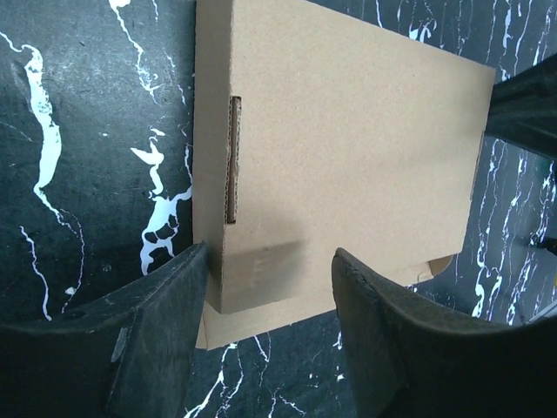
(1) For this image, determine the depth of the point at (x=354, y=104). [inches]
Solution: Roughly 6 inches.
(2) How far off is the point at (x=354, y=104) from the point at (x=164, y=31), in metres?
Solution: roughly 0.09 metres
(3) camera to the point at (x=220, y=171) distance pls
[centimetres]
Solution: Maybe 13 centimetres.
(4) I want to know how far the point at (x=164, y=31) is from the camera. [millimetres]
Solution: Somewhere near 137 millimetres.
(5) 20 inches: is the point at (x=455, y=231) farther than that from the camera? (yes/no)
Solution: no
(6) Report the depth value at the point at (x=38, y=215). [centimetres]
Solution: It's roughly 13 centimetres from the lens.
